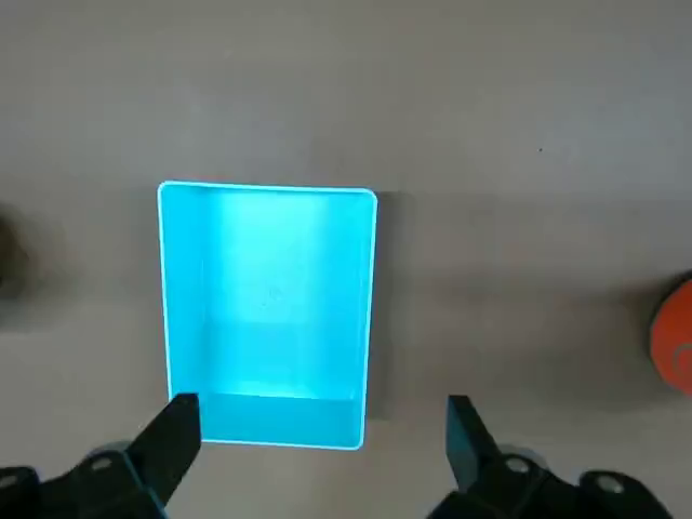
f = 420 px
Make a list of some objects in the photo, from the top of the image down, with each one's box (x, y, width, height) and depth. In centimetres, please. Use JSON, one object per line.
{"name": "blue plastic bin", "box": [158, 182, 219, 268], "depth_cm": 58.5}
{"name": "dark brown object", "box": [0, 213, 29, 87], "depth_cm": 58.4}

